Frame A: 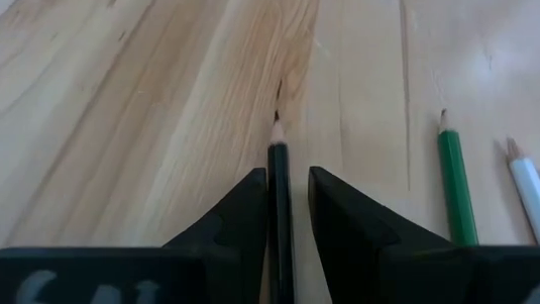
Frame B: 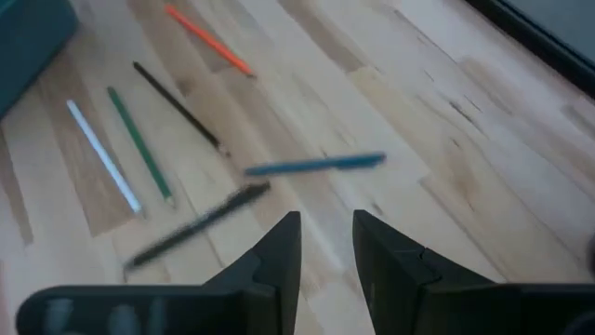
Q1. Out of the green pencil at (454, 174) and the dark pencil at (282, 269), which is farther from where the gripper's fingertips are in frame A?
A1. green pencil

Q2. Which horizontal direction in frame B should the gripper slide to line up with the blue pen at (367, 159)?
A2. right

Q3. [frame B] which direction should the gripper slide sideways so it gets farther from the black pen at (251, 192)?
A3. right

